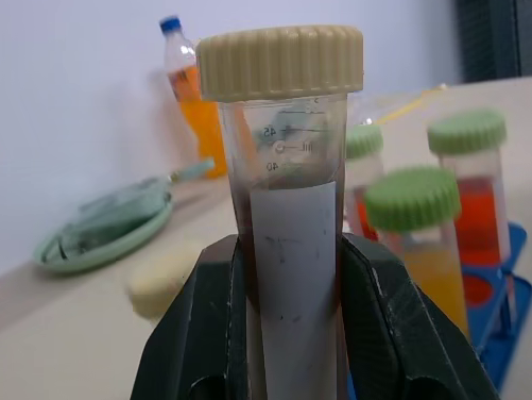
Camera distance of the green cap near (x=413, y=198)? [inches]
6
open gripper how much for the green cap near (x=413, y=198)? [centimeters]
3
